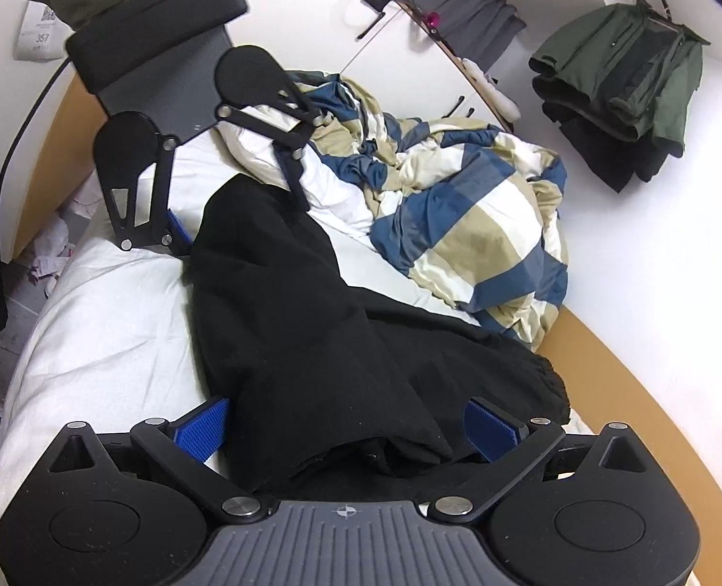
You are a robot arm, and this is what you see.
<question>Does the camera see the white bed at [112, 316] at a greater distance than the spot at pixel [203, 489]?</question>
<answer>Yes.</answer>
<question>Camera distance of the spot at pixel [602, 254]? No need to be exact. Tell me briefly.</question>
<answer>Around 108 cm.</answer>
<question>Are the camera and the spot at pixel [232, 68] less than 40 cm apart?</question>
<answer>Yes.</answer>
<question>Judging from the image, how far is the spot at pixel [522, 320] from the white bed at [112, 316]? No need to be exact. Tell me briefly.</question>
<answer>Just about 111 cm.</answer>
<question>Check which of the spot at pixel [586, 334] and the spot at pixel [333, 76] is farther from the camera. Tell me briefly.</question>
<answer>The spot at pixel [586, 334], by depth.</answer>
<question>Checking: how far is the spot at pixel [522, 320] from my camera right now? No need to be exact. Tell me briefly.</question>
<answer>107 cm.</answer>
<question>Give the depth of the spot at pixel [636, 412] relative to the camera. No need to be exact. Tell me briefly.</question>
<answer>About 81 cm from the camera.</answer>
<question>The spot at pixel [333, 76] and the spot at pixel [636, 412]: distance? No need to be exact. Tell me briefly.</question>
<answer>Somewhere around 129 cm.</answer>
